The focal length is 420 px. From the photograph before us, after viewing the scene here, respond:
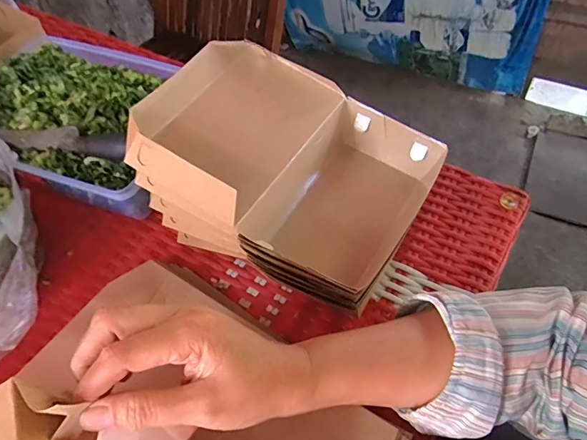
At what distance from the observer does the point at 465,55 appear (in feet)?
5.10

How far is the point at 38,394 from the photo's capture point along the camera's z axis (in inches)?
8.75

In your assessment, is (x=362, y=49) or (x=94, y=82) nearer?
(x=94, y=82)

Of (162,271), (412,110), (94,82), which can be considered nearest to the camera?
(162,271)

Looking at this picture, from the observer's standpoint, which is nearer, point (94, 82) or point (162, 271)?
point (162, 271)

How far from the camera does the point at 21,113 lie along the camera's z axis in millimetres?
488

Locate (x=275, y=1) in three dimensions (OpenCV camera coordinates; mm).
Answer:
(-36, -510, 1044)

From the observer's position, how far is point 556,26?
1373 millimetres

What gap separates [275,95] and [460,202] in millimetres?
221

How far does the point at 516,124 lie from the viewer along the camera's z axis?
152.4cm

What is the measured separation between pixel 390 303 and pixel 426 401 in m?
0.11

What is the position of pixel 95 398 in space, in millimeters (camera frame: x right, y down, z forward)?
(-97, 89, 215)

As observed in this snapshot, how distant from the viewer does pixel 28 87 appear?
1.619 feet

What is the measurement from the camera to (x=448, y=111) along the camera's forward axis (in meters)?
1.54

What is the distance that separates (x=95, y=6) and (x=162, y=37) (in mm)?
304

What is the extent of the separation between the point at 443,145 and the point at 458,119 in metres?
1.23

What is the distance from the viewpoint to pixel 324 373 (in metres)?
0.26

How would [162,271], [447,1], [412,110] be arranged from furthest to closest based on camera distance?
[412,110], [447,1], [162,271]

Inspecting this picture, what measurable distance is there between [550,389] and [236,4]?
3.688 ft

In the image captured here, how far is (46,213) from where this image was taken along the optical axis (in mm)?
476

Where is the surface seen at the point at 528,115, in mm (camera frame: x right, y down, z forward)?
(908, -400, 1577)

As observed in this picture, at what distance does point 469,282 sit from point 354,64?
148.9 centimetres

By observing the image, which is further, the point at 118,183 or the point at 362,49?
the point at 362,49
